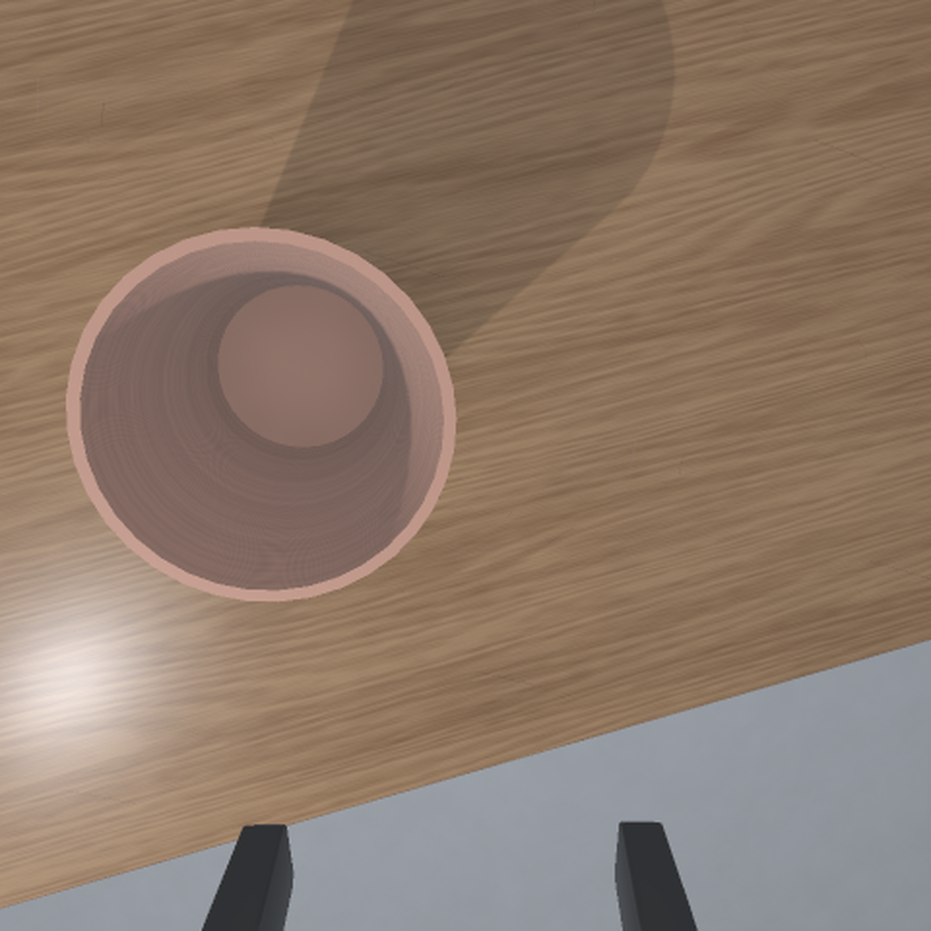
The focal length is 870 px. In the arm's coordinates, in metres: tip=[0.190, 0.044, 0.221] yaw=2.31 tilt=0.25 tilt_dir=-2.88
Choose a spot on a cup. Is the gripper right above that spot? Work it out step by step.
Cup: pixel (260, 414)
Spot straight below the gripper: (404, 483)
Error right in the picture ≈ -0.049 m
Error up in the picture ≈ 0.029 m
Picture right, in the arm's axes = (cos(yaw), sin(yaw)) = (cos(2.31), sin(2.31)) = (-0.674, 0.739)
Picture up, in the arm's axes = (-sin(yaw), cos(yaw)) = (-0.739, -0.674)
Move = error right × picture right + error up × picture up = -0.049 × (-0.674, 0.739) + 0.029 × (-0.739, -0.674) = (0.012, -0.056) m
Target = tip + move = (0.190, 0.044) + (0.012, -0.056) = (0.202, -0.012) m
Distance to move = √(0.012² + (-0.056)²) = 0.057 m
Lined up (within 0.02 m)? 0.057 ≥ 0.02, so no
